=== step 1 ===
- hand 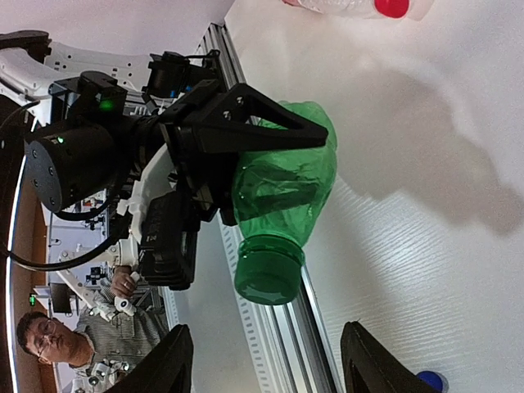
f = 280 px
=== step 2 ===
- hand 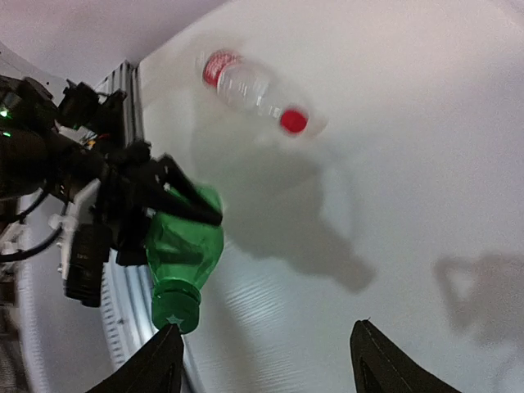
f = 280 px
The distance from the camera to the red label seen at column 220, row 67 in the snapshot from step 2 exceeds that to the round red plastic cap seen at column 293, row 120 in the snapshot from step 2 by 52 millimetres.
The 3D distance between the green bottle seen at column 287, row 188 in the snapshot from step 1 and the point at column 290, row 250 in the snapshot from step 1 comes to 40 millimetres.
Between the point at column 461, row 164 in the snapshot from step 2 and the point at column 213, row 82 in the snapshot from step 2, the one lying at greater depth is the point at column 213, row 82 in the snapshot from step 2.
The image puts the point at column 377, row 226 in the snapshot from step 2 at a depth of 282 millimetres.
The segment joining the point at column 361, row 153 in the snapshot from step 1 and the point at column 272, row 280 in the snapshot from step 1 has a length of 190 millimetres.
